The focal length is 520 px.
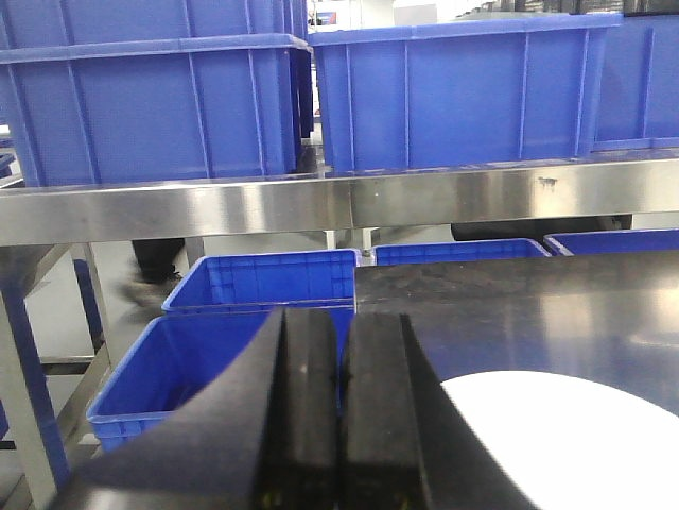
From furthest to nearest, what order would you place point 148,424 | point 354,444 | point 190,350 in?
point 190,350
point 148,424
point 354,444

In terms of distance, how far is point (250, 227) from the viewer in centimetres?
58.7

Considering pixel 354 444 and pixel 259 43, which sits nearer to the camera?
pixel 354 444

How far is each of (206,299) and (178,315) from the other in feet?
0.83

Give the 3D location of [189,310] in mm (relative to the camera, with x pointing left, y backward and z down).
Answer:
(281, -1070, 160)

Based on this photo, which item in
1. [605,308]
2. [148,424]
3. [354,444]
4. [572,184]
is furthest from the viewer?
[148,424]

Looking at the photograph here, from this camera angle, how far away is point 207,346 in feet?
3.52

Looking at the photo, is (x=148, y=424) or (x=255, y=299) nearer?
(x=148, y=424)

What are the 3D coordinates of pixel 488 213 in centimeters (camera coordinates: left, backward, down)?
(-17.8, -57.7, -2.1)

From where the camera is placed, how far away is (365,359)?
0.306 ft

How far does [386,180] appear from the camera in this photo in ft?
1.88

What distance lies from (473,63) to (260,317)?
2.185 ft

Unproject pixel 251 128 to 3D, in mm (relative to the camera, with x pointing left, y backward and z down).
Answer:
(86, -597, -119)

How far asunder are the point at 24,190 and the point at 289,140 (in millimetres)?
307

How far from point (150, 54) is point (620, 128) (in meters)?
0.59

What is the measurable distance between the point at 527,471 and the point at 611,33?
1.937 ft

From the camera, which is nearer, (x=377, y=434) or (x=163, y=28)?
(x=377, y=434)

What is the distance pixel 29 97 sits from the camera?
0.59 metres

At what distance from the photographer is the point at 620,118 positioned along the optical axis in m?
0.69

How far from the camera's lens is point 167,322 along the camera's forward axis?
106.0cm

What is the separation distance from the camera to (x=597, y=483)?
10.38 inches

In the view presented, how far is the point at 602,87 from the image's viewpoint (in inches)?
26.64

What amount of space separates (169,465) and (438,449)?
0.04 metres
